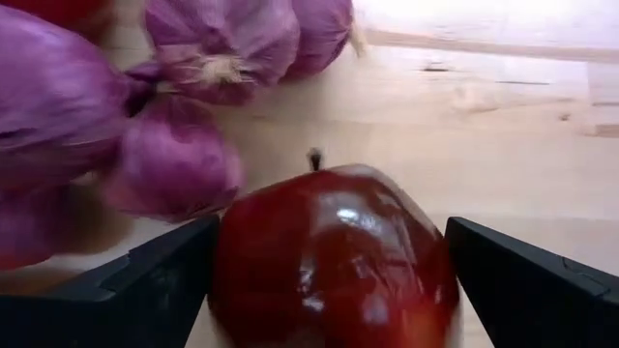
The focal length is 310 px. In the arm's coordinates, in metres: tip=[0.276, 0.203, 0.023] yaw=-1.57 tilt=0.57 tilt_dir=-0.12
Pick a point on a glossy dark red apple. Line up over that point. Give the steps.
Glossy dark red apple: at (333, 256)
Spot straight below the gripper: (340, 230)
Gap right in the image ≈ -0.007 m
Gap up in the image ≈ -0.008 m
Image right, in the arm's axes = (cos(yaw), sin(yaw)) = (cos(-1.57), sin(-1.57)) = (0.001, -1.000)
Image up, in the arm's axes = (-sin(yaw), cos(yaw)) = (1.000, 0.001)
Move = gap right × image right + gap up × image up = -0.007 × (0.001, -1.000) + (-0.008) × (1.000, 0.001) = (-0.008, 0.007) m
New position = tip + move = (0.276, 0.203) + (-0.008, 0.007) = (0.268, 0.210) m
Length of the move = √((-0.008)² + 0.007²) = 0.011 m
Lined up already (within 0.02 m)? 0.011 < 0.02, so yes
